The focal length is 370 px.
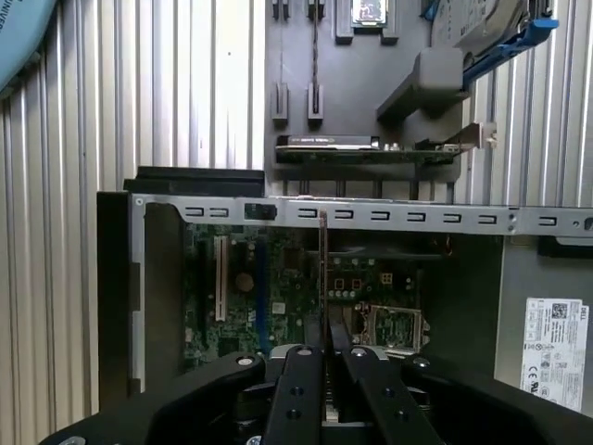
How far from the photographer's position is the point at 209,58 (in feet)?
1.248

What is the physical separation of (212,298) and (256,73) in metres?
0.238

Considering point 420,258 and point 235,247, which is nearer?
point 420,258

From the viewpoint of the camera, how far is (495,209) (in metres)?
0.223

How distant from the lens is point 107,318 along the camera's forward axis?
23.0 cm

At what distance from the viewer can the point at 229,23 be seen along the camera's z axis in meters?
0.378

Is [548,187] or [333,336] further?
[548,187]

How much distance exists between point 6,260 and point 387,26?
0.473 meters

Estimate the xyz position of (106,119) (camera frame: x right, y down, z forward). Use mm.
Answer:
(-202, -114, 383)

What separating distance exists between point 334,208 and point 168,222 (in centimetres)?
19.4

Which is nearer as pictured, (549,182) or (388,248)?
(388,248)

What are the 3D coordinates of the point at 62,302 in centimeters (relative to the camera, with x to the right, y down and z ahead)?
(-25.8, 8.3, 39.8)

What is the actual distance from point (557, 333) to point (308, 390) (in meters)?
0.232

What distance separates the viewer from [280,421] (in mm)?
79

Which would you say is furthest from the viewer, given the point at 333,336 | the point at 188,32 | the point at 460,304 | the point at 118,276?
the point at 188,32

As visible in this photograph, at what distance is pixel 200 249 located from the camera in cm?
38.2

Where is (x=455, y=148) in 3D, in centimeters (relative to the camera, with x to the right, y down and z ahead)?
(13.4, -6.6, 30.9)

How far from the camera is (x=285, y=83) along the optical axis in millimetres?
362

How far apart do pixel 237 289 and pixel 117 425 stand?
0.309 metres

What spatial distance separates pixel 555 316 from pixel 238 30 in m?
0.379

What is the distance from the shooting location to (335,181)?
1.282 ft

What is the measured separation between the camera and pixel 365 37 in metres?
0.372

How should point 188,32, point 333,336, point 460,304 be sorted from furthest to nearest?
point 188,32 → point 460,304 → point 333,336
